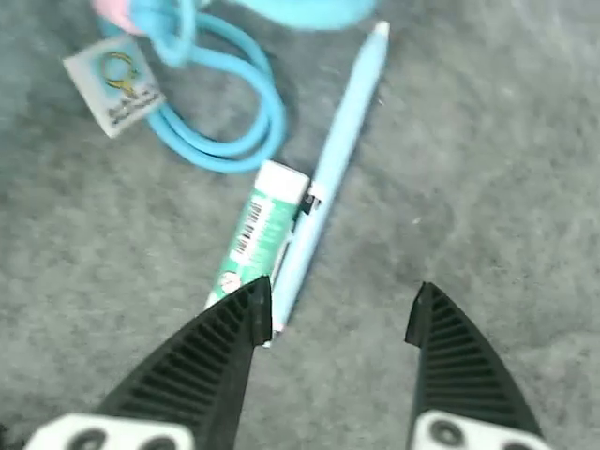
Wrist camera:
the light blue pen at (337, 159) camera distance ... 17.4 centimetres
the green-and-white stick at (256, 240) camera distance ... 17.0 centimetres
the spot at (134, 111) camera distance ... 16.4 centimetres
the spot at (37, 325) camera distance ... 18.9 centimetres
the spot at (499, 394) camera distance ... 8.5 centimetres
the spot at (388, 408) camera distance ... 20.5 centimetres
